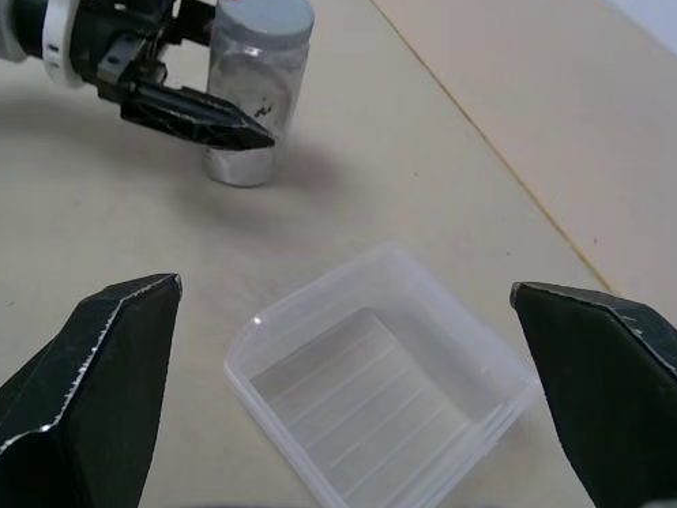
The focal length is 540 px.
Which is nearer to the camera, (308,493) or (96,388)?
(96,388)

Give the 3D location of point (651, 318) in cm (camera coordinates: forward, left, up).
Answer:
(7.7, -4.3, -0.9)

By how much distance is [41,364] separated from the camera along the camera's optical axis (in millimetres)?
63

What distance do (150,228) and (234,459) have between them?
0.134 metres

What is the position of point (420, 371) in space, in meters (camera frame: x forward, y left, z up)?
(0.289, -0.042, -0.061)

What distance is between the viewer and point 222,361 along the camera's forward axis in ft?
0.838

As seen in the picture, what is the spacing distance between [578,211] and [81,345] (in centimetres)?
41.1

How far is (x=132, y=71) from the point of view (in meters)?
0.253

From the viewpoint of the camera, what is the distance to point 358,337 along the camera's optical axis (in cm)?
28.9

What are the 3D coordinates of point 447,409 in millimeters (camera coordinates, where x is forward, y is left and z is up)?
(279, -55, -78)

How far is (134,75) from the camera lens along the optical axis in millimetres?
253

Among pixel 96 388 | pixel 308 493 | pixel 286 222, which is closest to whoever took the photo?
pixel 96 388

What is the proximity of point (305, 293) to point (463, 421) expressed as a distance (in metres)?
0.104

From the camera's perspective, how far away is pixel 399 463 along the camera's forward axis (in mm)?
251

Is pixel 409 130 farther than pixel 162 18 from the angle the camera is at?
Yes

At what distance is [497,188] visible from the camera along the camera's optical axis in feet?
1.334

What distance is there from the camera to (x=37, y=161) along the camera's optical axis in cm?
29.9

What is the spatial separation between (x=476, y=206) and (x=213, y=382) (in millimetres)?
226

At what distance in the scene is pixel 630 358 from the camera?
74 mm

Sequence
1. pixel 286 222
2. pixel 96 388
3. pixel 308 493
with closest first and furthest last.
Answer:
pixel 96 388, pixel 308 493, pixel 286 222

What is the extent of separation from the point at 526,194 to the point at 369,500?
26.4 cm

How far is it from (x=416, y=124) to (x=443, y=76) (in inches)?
3.43
